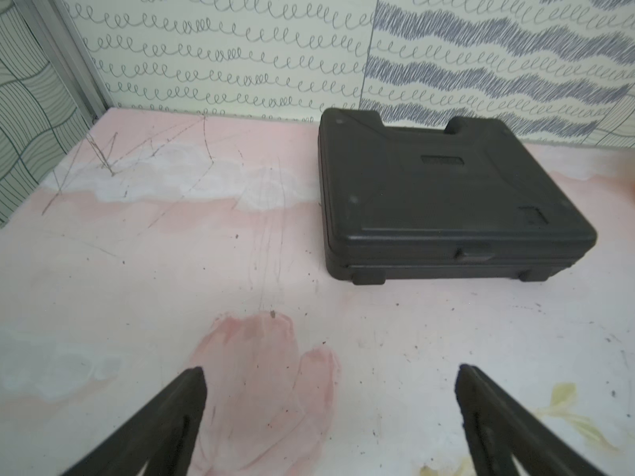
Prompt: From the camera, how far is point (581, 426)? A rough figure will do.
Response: 18 centimeters

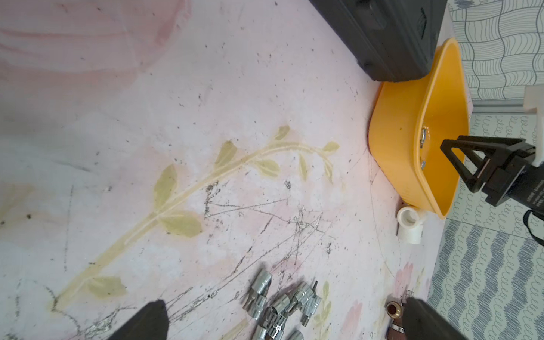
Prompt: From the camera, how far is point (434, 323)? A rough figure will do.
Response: 8 centimeters

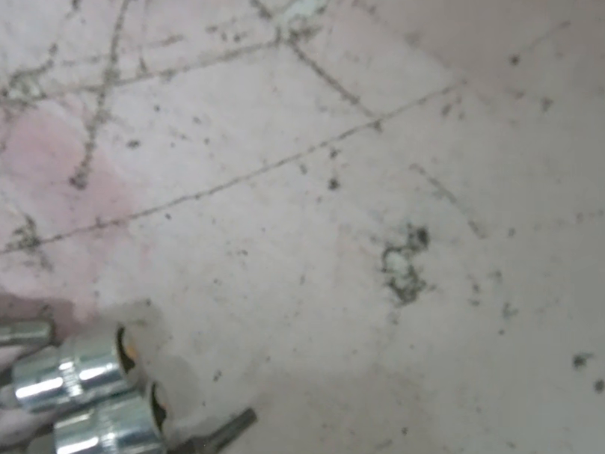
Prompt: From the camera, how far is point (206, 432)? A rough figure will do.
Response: 9 centimeters

